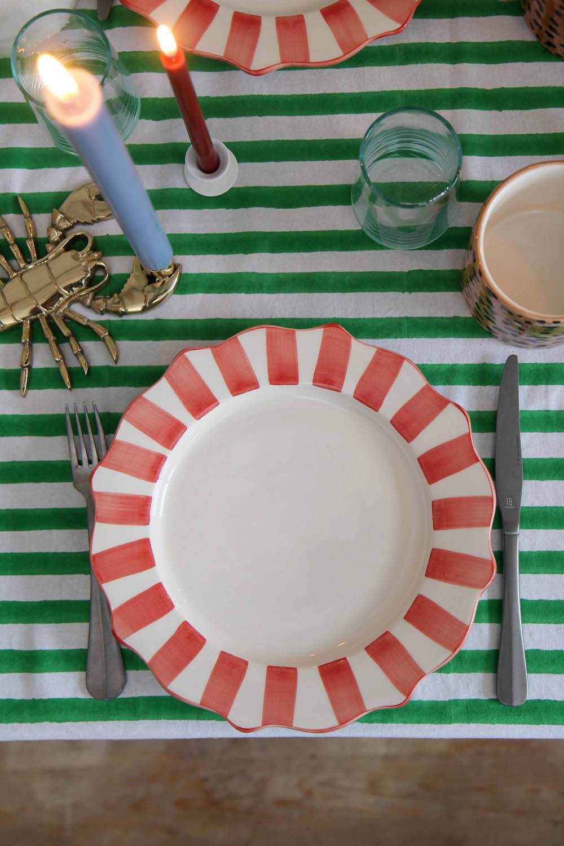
I'm curious how wide the red taper candle seen at (187,100) is. Report lengths in centimetres.
=> 1.1 cm
how long is the stainless steel fork
Report lengths in centimetres.
=> 20.1 cm
What gripper opening do I need for the light blue taper candle seen at (110,167)? Report lengths in centimetres.
=> 2.2 cm
